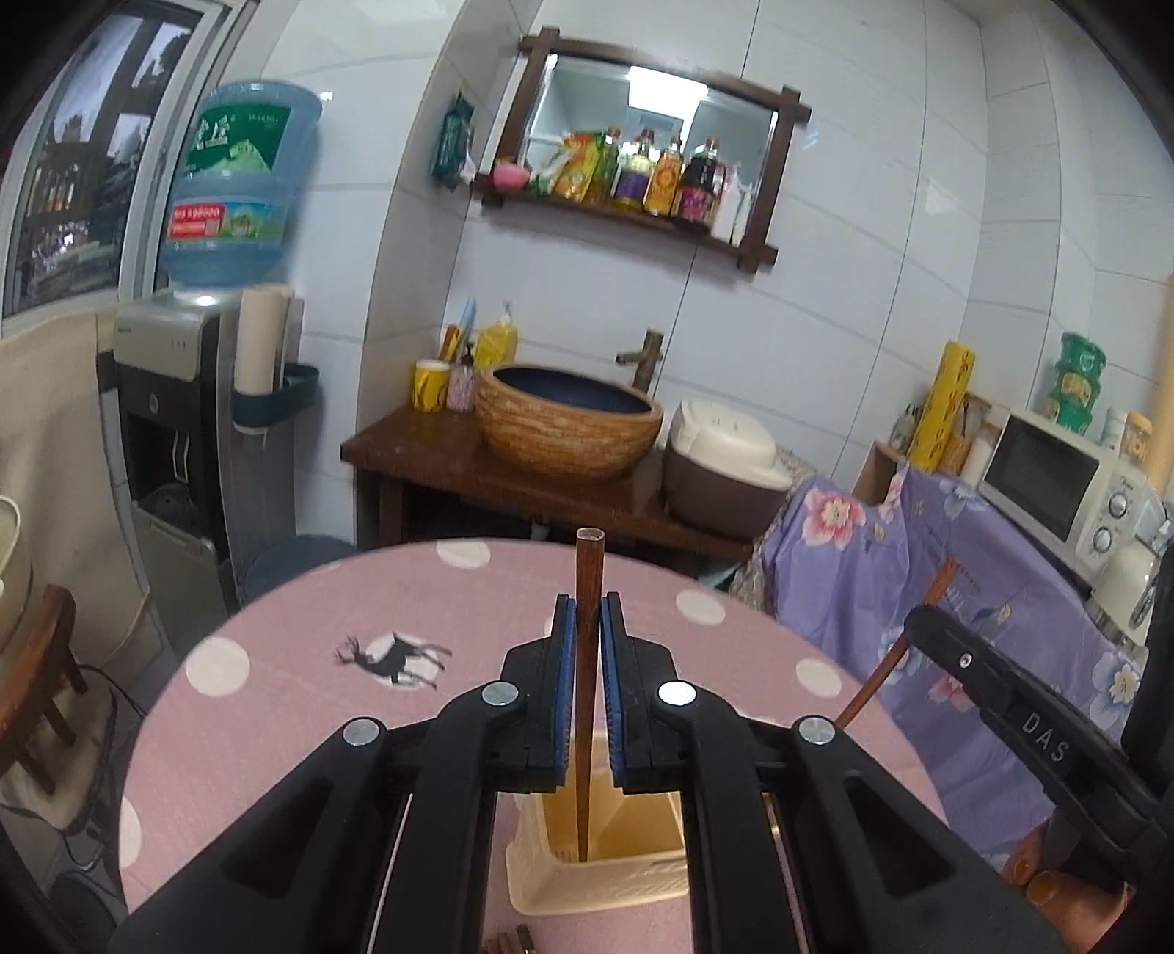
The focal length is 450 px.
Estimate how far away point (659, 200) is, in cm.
87.2
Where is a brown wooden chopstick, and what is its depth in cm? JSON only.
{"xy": [588, 661], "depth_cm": 12.4}
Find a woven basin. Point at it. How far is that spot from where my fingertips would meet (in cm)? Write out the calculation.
Where the fingertips would meet: pixel (587, 609), depth ≈ 13.1 cm
Woven basin: pixel (569, 422), depth ≈ 74.7 cm
Forward = object depth − fingertip depth = 74.7 − 13.1 = 61.6 cm
Right of the fingertips ≈ -3.0 cm
Down from the fingertips ≈ -15.2 cm
Straight-line distance = √(forward² + right² + down²) = √(61.6² + (-3.0)² + (-15.2)²) = 63.5 cm
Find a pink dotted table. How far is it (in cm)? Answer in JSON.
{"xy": [294, 646], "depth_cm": 34.1}
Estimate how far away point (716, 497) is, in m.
0.730
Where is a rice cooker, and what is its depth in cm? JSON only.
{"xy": [723, 470], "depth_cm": 70.5}
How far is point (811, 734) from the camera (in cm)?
6.2
